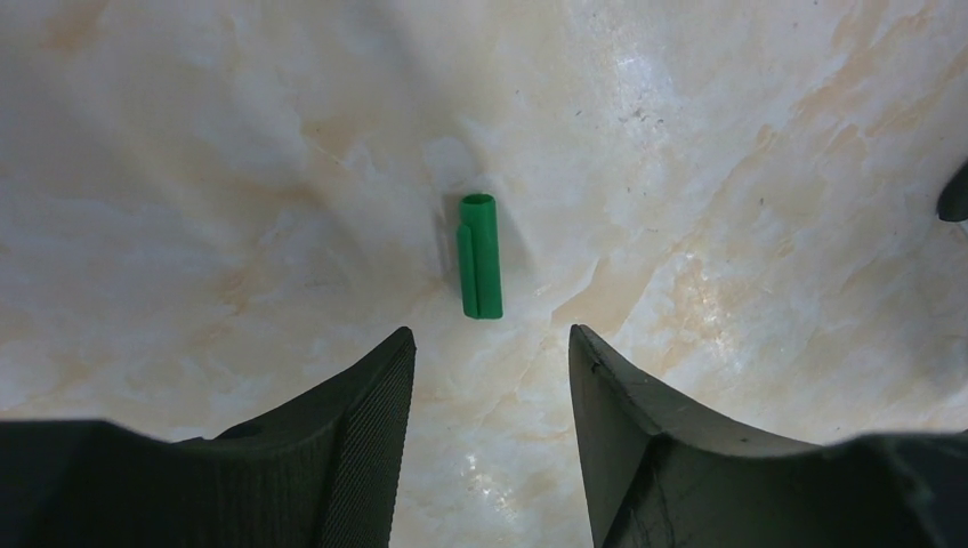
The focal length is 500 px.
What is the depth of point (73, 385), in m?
0.147
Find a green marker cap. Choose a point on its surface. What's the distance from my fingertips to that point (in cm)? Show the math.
Where the fingertips would meet: at (491, 338), depth ≈ 14.9 cm
Green marker cap: at (478, 254), depth ≈ 15.4 cm
Forward = object depth - fingertip depth = 15.4 - 14.9 = 0.5 cm
Right of the fingertips ≈ -0.4 cm
Down from the fingertips ≈ -2.6 cm
Straight-line distance = √(forward² + right² + down²) = √(0.5² + (-0.4)² + (-2.6)²) = 2.7 cm
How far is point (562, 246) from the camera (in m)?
0.170
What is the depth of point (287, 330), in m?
0.157
